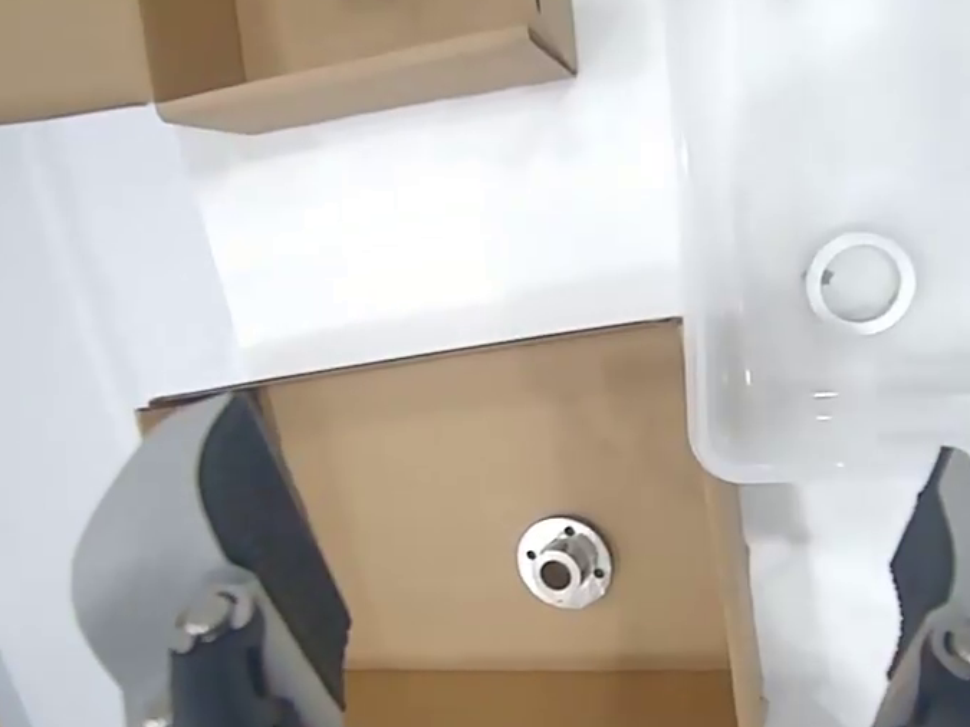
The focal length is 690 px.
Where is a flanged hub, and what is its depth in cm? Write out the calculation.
Location: (562, 561)
Edge pixels: (516, 562), (614, 562)
Span in the image = 614 - 516 = 98 px
Actual span ~ 5.6 cm
Distance from the camera = focal length * actual span / span in the image = 690 * 5.6 / 98 = 39.4 cm
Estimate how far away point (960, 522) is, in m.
0.100
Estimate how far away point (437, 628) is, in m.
0.437
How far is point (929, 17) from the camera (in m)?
0.300
